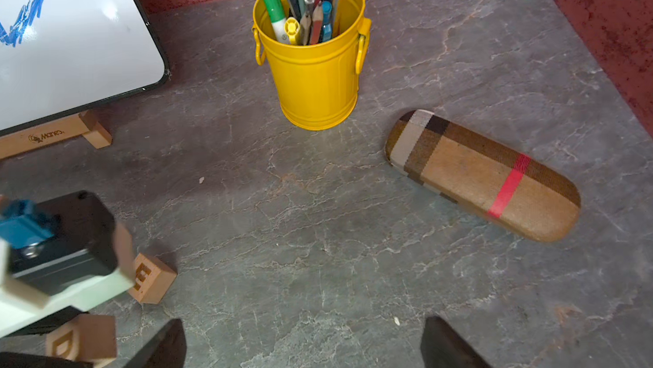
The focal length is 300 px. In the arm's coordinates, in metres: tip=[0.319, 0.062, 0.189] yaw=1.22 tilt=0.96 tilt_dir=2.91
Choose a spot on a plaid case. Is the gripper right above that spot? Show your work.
Plaid case: pixel (482, 175)
Spot straight below the gripper: (337, 339)
Error right in the picture ~ 0.131 m
Error up in the picture ~ 0.115 m
Picture right, in the arm's axes = (cos(yaw), sin(yaw)) = (cos(1.22), sin(1.22)) = (0.344, 0.939)
Picture up, in the arm's axes = (-sin(yaw), cos(yaw)) = (-0.939, 0.344)
Move = error right * picture right + error up * picture up = 0.131 * (0.344, 0.939) + 0.115 * (-0.939, 0.344) = (-0.063, 0.163) m
New position = tip + move = (0.319, 0.062) + (-0.063, 0.163) = (0.256, 0.225) m
Distance to move = sqrt((-0.063)**2 + 0.163**2) = 0.175 m
Lined up (within 0.02 m)? 0.175 >= 0.02, so no
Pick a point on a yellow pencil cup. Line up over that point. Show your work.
Yellow pencil cup: pixel (312, 60)
Spot straight below the gripper: (337, 339)
Error right in the picture ~ -0.004 m
Error up in the picture ~ 0.190 m
Picture right, in the arm's axes = (cos(yaw), sin(yaw)) = (cos(1.22), sin(1.22)) = (0.344, 0.939)
Picture up, in the arm's axes = (-sin(yaw), cos(yaw)) = (-0.939, 0.344)
Move = error right * picture right + error up * picture up = -0.004 * (0.344, 0.939) + 0.190 * (-0.939, 0.344) = (-0.180, 0.062) m
New position = tip + move = (0.319, 0.062) + (-0.180, 0.062) = (0.139, 0.124) m
Distance to move = sqrt((-0.180)**2 + 0.062**2) = 0.190 m
Lined up to begin with (within 0.02 m)? 0.190 >= 0.02, so no
